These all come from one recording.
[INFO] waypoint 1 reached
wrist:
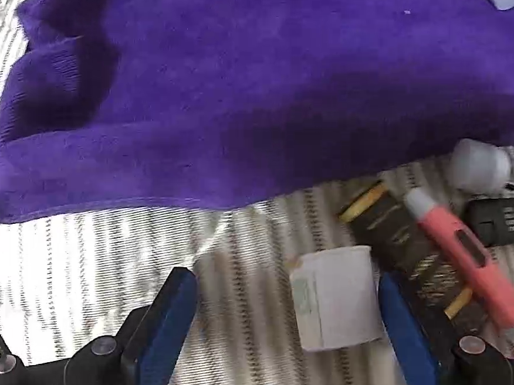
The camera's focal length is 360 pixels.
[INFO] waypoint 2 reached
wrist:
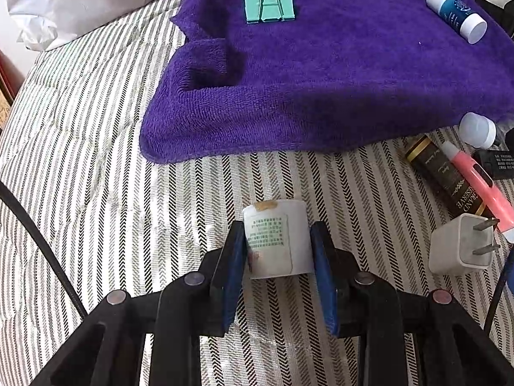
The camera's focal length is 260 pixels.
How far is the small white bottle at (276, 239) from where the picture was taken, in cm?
Looks like 9.8 centimetres.
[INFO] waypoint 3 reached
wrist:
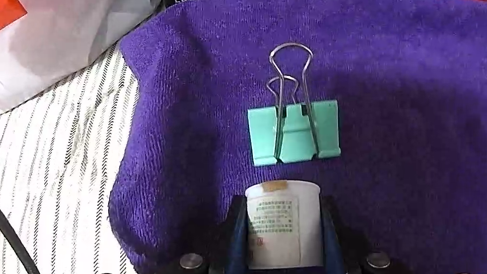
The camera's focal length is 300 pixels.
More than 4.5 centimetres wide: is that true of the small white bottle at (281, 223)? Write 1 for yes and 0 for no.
0
